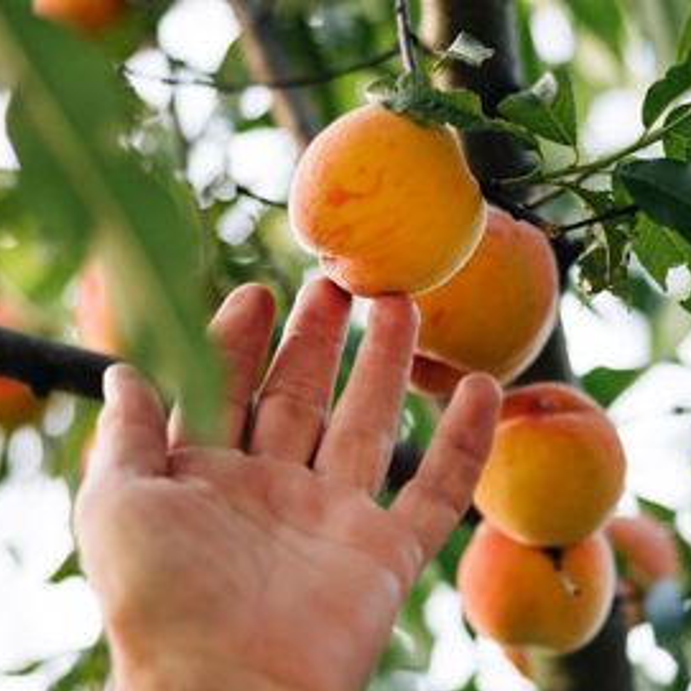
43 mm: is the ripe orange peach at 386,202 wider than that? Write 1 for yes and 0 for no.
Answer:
1
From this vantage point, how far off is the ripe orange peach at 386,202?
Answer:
1048 mm
